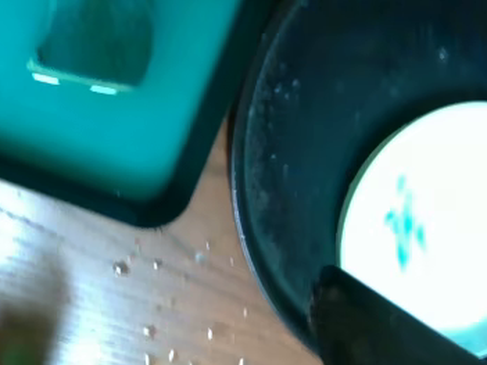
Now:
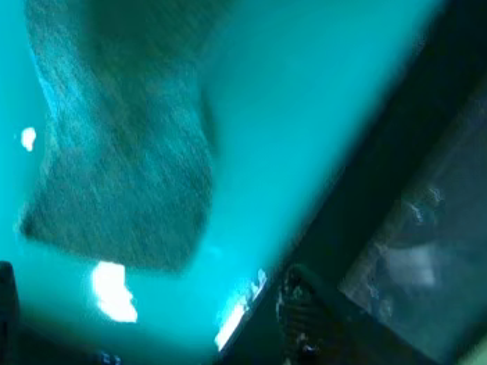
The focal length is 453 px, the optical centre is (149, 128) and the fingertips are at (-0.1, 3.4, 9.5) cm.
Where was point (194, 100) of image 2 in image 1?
out of view
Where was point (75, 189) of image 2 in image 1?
[69, 29]
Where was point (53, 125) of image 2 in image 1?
out of view
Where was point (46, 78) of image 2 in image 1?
out of view
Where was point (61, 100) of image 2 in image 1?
out of view
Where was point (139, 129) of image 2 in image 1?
out of view
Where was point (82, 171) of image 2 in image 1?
[73, 17]
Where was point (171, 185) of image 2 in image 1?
[129, 27]
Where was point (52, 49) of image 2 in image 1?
out of view
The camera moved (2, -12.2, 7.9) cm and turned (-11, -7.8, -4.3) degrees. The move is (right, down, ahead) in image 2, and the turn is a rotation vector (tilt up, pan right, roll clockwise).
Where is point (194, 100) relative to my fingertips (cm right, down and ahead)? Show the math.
In image 1: out of view, so can't triangulate
Depth ~ 15.0 cm
Right of the camera = (x - centre x) * depth / focal length = (194 - 149) * 15.0 / 453 = 1.5 cm
Down from the camera = (y - centre y) * depth / focal length = (100 - 128) * 15.0 / 453 = -0.9 cm
Offset = (right, down, depth) - fingertips = (1.5, -0.9, 15.0) - (-0.1, 3.4, 9.5) = (1.6, -4.3, 5.5) cm
Would closing now pinch that exact spot? no
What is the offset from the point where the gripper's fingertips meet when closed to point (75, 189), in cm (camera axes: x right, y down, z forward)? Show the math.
In image 1: (69, 29)
Lens distortion: small
Corrected for the turn = (69, 29) rotated by (11, 7.8, 4.3) degrees = (140, -69)
Parallax in y = -69 - 189 = -258 px
Pixels from centre = -69 - 128 = -197 px
Depth = (focal length * move down - pixels from centre * move ahead) / parallax = (453 * (-12.2) - (-197) * 7.9) / (-258) = (-5526.6 - (-1556.3)) / (-258) = -3970.3 / (-258) = 15.4 cm
Right of the camera = (x - centre x) * depth / focal length = (75 - 149) * 15.4 / 453 = -2.5 cm
Down from the camera = (y - centre y) * depth / focal length = (189 - 128) * 15.4 / 453 = 2.1 cm
Offset = (right, down, depth) - fingertips = (-2.5, 2.1, 15.4) - (-0.1, 3.4, 9.5) = (-2.4, -1.3, 5.9) cm
Would closing now pinch that exact spot? no
